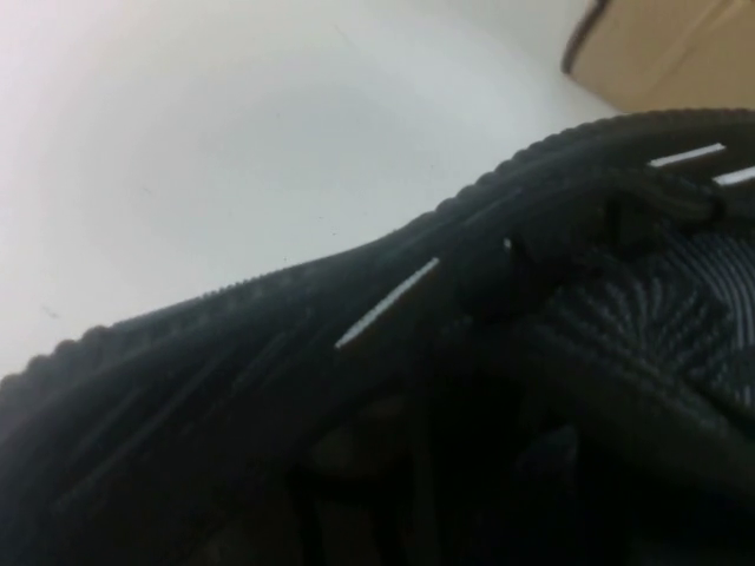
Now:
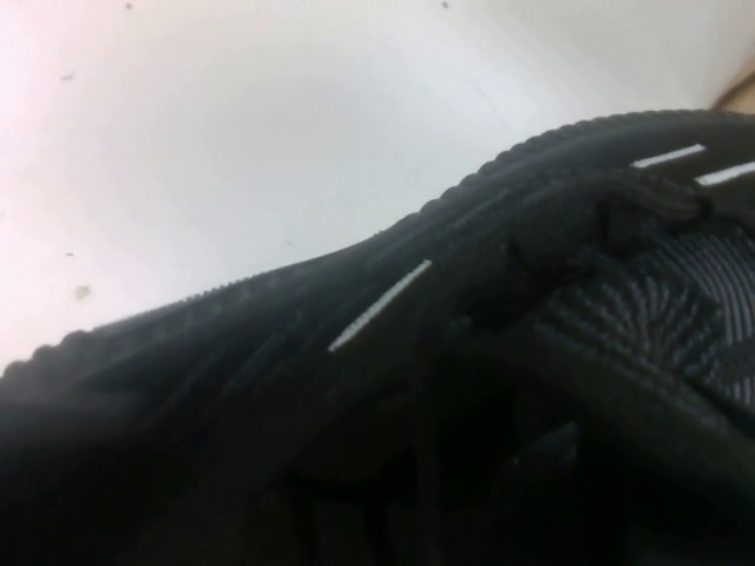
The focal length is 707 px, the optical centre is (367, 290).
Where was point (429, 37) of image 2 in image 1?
out of view
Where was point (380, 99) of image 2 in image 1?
[248, 49]
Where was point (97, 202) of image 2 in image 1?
out of view
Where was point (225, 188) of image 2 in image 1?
[86, 136]
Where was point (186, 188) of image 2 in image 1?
[45, 135]
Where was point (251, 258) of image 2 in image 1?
[112, 209]
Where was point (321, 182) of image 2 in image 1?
[186, 131]
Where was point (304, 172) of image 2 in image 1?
[169, 121]
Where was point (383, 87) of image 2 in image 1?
[252, 37]
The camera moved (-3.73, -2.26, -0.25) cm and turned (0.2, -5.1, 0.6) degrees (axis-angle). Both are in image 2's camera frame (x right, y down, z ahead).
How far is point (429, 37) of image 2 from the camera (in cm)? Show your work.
Match in image 1: out of view, so can't triangulate
Estimated depth ≈ 37.8 cm
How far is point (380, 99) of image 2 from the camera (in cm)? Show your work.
Match in image 1: (248, 49)
Lens distortion: small
Without the rotation = (248, 49) rotated by (-0.2, 5.1, -0.6) degrees = (310, 55)
Parallax in x = 310 − 380 = -70 px
Pixels from centre = 310 − 367 = -57 px
Depth = (focal length × move right − pixels from centre × move ahead) / parallax = (707 × (-3.73) − (-57) × (-0.25)) / (-70) = (-2637.11 − 14.25) / (-70) = -2651.36 / (-70) = 37.9 cm
